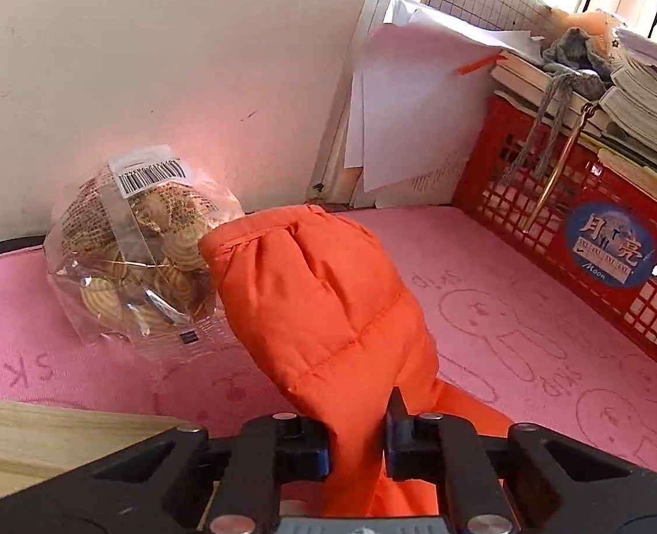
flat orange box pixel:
Can't see any flat orange box.
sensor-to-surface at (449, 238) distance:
406 mm.
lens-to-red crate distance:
353 mm.
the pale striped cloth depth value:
Not visible.
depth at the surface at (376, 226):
379 mm.
